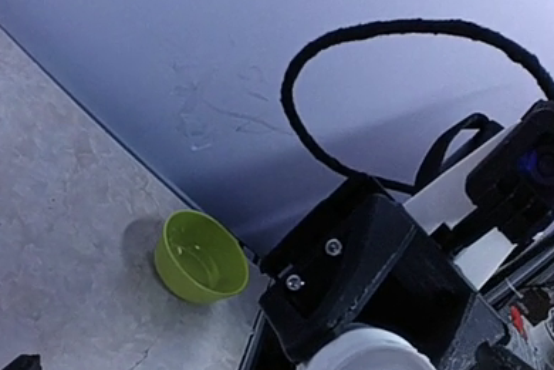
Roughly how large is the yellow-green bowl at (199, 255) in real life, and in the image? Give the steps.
Actual size ≈ 10.8 cm
Opposite edges: (164, 226), (233, 295)
Size in pixels = √((233 - 164)² + (295 - 226)²) = 98 px
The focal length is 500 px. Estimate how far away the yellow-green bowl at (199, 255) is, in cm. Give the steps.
Depth = focal length · actual size / size in pixels = 500 · 10.8 / 98 = 55.1 cm
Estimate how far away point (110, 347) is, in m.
0.416
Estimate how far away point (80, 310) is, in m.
0.424
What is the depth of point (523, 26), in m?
0.574
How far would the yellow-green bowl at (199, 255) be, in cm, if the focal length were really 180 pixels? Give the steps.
Depth = focal length · actual size / size in pixels = 180 · 10.8 / 98 = 19.8 cm
